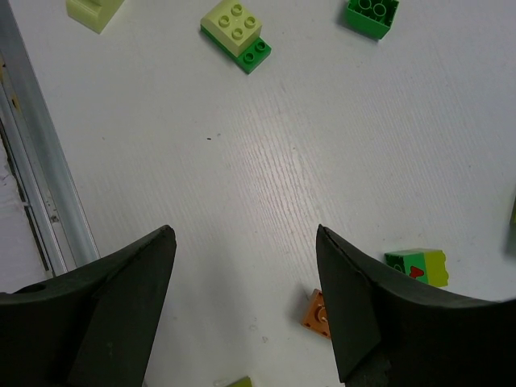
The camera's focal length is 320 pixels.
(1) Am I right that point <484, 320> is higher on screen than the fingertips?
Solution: no
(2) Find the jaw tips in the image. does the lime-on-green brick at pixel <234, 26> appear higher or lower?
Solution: higher
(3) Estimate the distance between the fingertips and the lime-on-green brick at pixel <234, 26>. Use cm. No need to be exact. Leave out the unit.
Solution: 21
